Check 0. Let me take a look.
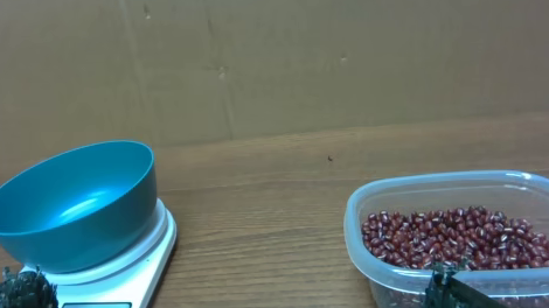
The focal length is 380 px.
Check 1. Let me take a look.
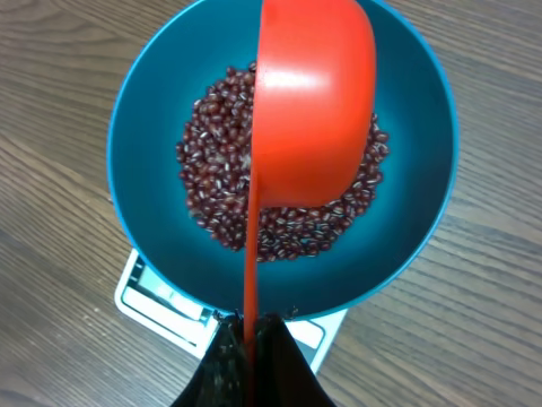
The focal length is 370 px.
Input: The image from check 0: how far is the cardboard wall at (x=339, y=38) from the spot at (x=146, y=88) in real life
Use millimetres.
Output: Roughly 321mm.
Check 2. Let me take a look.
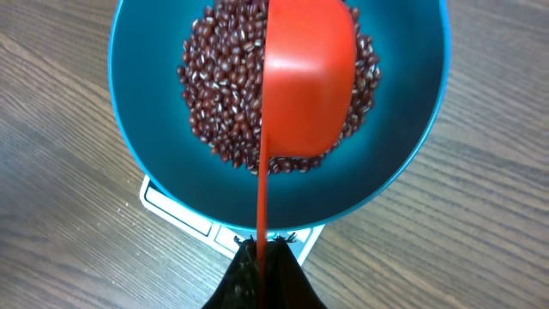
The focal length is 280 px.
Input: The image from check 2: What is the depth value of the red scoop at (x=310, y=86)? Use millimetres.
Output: Approximately 105mm.
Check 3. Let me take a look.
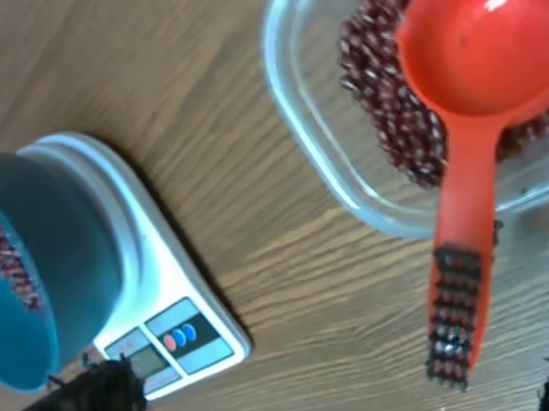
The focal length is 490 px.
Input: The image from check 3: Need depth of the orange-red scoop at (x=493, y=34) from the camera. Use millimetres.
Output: That's 167mm.
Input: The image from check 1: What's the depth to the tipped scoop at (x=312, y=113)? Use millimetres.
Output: Looks like 94mm.
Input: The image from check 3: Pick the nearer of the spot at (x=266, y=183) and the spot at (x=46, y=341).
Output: The spot at (x=266, y=183) is closer.
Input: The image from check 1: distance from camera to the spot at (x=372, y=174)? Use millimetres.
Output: 216mm, roughly.
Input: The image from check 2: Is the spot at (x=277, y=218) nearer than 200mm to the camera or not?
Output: yes
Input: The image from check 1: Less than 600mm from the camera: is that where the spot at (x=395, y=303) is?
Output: yes
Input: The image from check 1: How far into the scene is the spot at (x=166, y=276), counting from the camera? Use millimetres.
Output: It's about 173mm away.
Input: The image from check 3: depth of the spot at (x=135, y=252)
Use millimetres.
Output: Looks like 355mm.
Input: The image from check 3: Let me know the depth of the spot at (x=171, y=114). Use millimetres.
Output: Depth: 338mm.
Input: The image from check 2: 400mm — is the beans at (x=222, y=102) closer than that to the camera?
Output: yes
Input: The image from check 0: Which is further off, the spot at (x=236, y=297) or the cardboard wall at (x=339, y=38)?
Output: My answer is the cardboard wall at (x=339, y=38).
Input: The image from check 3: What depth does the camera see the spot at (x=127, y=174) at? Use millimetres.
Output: The depth is 360mm.
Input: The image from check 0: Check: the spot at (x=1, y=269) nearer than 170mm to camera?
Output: no
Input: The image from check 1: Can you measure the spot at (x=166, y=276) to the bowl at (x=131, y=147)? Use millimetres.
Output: Just about 73mm.
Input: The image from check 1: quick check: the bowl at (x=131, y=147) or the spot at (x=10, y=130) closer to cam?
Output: Should be the bowl at (x=131, y=147).
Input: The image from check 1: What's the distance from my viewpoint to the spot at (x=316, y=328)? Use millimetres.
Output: 237mm or so.
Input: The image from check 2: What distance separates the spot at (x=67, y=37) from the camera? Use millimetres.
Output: Estimated at 270mm.
